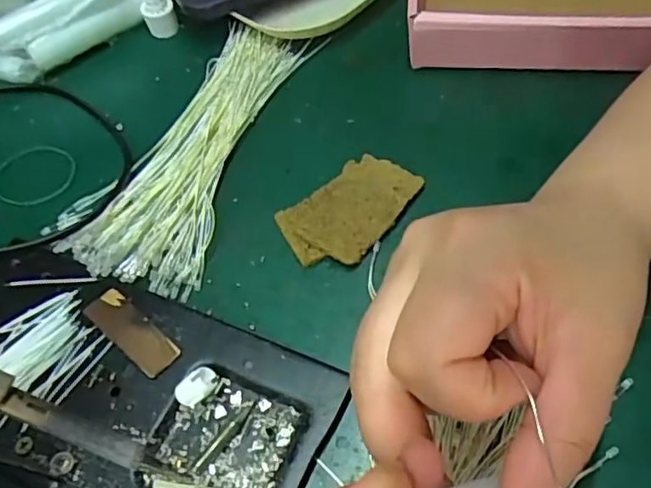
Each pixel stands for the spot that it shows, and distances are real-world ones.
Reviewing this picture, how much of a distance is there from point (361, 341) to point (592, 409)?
0.06 metres

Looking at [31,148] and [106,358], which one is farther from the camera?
[31,148]

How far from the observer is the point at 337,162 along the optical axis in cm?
35.5

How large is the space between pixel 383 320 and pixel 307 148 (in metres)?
0.21

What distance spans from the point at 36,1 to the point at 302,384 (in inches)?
11.98

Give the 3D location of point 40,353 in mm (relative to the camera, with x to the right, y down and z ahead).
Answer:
(-136, 53, 297)

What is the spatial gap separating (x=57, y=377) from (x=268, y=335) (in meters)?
0.10

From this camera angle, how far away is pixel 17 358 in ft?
0.97

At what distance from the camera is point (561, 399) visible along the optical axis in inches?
5.87

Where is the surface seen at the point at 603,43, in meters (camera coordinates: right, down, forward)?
(0.165, -0.118, 0.349)

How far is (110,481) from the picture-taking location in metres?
0.26

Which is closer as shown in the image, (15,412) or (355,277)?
(15,412)

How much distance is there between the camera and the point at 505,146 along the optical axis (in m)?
0.35

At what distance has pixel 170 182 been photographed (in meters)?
0.35

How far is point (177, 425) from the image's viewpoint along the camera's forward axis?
275 millimetres

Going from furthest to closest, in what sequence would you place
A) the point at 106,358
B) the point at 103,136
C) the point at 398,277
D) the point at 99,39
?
the point at 99,39 > the point at 103,136 > the point at 106,358 > the point at 398,277

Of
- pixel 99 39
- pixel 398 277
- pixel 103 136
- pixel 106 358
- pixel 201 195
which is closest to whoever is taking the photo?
pixel 398 277

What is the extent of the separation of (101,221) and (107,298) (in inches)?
2.31

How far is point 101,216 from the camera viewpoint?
0.34 metres

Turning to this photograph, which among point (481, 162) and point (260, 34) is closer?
point (481, 162)

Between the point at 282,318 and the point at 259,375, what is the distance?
36 millimetres

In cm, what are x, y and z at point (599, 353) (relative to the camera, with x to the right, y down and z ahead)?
(7.3, 2.9, 15.3)

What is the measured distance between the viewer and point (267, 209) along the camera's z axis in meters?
0.34
